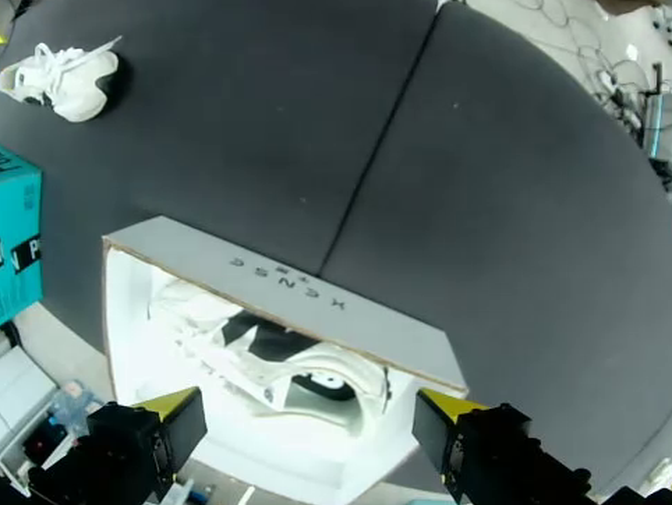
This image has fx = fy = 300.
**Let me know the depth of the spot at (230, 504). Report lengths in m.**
1.783 m

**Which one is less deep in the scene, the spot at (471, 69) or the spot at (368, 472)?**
the spot at (471, 69)

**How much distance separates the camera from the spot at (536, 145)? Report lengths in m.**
0.255 m

